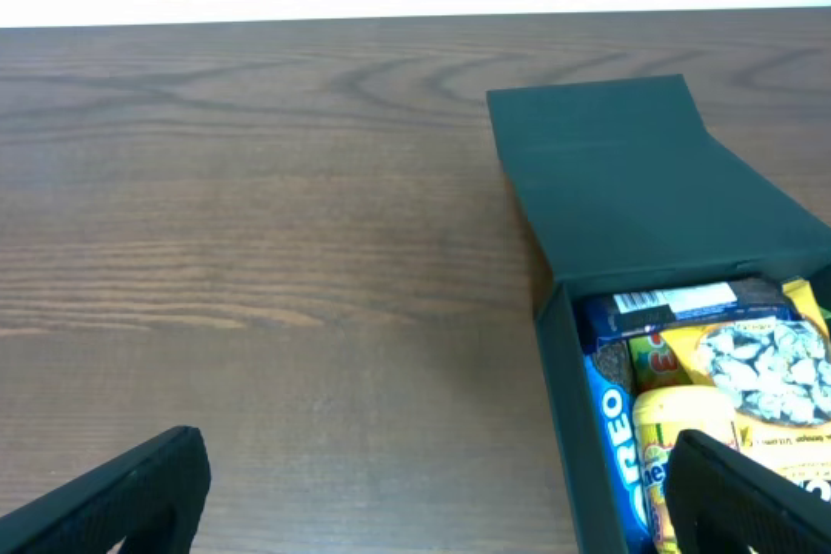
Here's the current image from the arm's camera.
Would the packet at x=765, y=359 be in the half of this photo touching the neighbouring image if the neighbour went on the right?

yes

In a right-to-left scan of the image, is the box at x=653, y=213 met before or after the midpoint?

before

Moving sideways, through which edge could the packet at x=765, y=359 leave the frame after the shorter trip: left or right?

right

